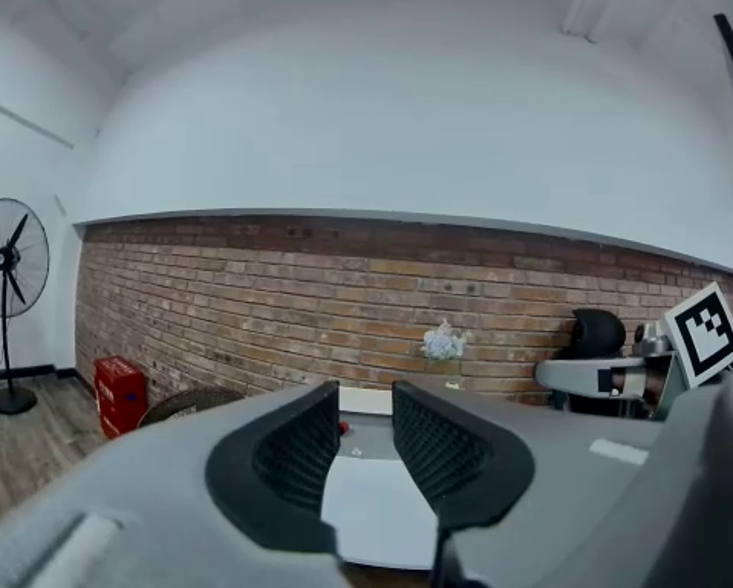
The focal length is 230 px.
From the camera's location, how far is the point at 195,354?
983mm

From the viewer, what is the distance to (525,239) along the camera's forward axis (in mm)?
788

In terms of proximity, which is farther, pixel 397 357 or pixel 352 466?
pixel 397 357

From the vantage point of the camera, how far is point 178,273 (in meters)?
1.021

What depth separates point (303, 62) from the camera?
2.640ft

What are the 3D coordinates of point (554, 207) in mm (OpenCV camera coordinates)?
(663, -290, 642)

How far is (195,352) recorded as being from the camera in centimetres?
98.3

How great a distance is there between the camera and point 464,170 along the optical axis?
2.270 ft

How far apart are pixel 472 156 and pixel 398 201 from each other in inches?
12.59

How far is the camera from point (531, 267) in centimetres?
78.4

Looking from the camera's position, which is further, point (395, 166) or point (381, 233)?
point (381, 233)

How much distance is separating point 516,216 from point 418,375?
2.166 ft

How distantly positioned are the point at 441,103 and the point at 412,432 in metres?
1.046

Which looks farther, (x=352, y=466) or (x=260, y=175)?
(x=260, y=175)

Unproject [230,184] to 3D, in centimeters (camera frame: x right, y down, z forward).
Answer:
(-57.8, -45.2, 82.6)

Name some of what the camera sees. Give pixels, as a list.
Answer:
- table (375, 518)

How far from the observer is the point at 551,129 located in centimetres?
63.8

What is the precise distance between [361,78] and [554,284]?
118.2 cm
